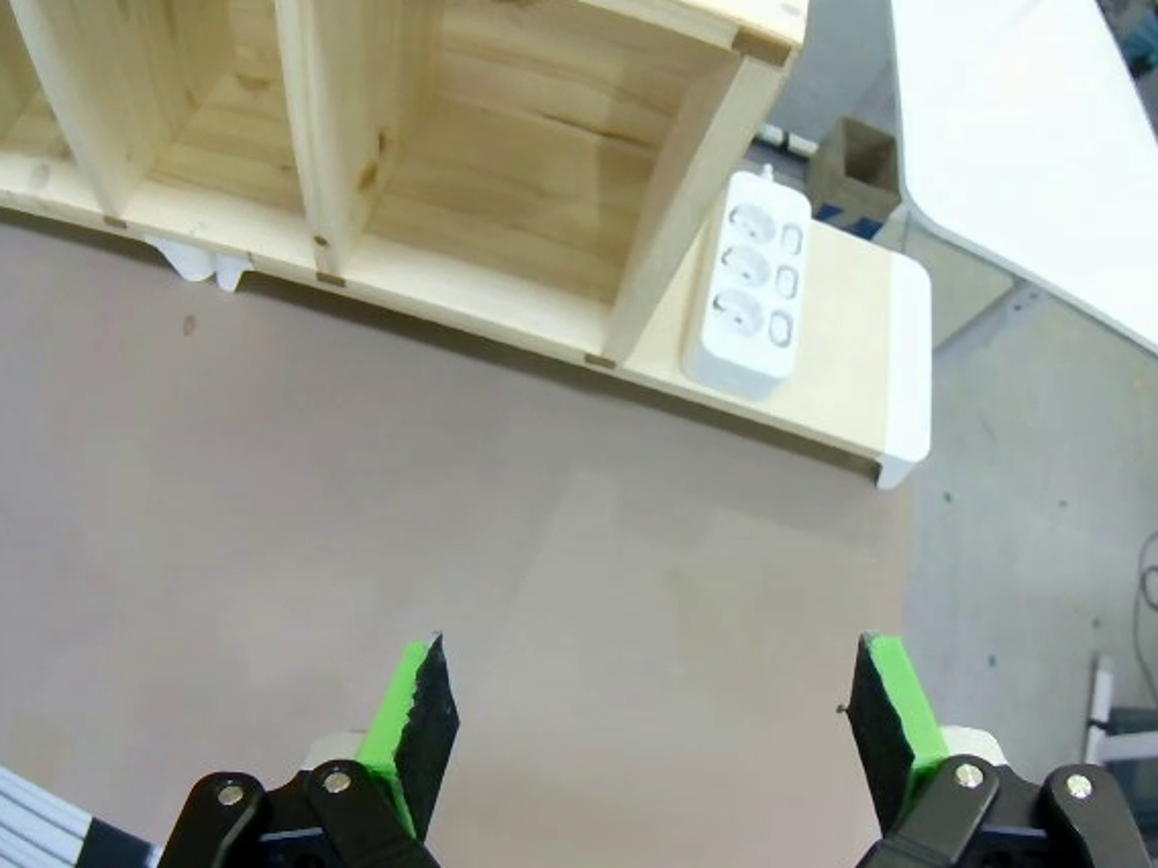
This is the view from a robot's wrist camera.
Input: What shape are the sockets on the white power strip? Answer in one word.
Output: Round
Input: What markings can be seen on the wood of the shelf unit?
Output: The pale wood shows grain lines and dark brown knots.
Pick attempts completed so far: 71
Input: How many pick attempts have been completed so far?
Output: 71 pick attempts
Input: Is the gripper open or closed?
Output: The gripper is open, with its two fingers spread wide apart.
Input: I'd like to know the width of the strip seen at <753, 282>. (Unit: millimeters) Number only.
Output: 67
